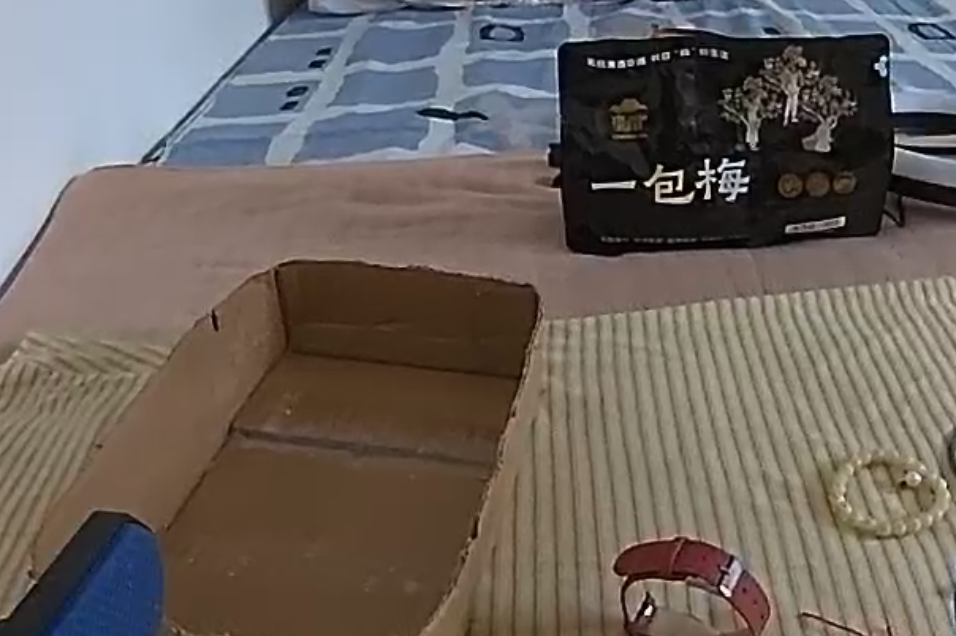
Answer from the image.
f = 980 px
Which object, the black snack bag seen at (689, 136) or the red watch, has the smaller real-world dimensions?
the red watch
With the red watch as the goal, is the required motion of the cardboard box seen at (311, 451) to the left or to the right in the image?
right
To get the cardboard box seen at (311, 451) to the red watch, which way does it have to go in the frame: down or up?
down
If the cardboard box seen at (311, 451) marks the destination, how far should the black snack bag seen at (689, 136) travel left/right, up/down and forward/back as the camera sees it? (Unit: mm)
left: 219 millimetres, down: 183 millimetres and back: 173 millimetres
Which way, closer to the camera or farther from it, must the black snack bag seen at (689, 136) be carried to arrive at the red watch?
closer
